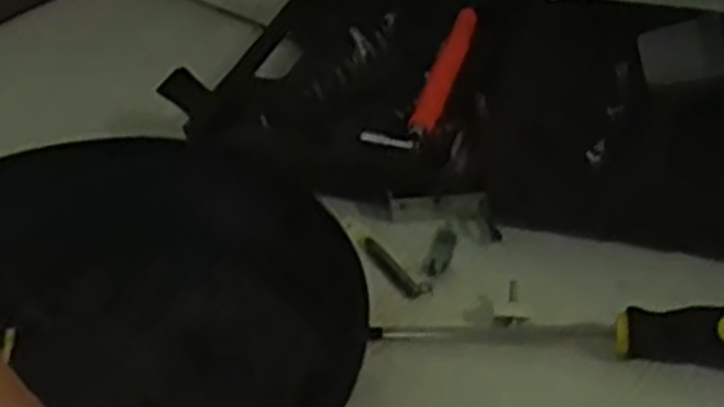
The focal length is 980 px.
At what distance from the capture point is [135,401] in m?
0.445

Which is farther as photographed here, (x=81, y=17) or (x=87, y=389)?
(x=81, y=17)

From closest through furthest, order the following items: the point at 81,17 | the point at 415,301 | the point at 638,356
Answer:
1. the point at 638,356
2. the point at 415,301
3. the point at 81,17

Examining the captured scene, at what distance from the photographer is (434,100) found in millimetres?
561

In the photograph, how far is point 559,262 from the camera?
1.601ft

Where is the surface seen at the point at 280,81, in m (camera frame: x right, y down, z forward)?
(-0.048, -0.072, 0.591)

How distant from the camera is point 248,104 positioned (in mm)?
578

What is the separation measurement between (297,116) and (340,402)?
22.6 cm

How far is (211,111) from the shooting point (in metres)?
0.564

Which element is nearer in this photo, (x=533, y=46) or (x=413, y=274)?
(x=413, y=274)

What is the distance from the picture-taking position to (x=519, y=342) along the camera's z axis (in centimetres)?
44.3

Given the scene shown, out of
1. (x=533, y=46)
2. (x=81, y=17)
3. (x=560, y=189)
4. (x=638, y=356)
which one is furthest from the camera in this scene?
(x=81, y=17)

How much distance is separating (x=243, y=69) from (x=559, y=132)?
0.645 ft

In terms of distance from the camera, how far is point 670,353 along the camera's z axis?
42.7 cm

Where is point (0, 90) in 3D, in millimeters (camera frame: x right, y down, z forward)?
(-239, -75, 675)

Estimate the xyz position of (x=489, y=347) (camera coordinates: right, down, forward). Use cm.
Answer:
(5.8, 6.6, 44.5)

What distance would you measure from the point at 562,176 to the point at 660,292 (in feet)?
0.326

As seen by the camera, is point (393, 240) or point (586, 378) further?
point (393, 240)

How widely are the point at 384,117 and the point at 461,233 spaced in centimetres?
8.9

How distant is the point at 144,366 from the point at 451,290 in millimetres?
149

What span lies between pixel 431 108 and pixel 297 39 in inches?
5.43

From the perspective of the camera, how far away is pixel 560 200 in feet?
1.746

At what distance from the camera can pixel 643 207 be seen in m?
0.508
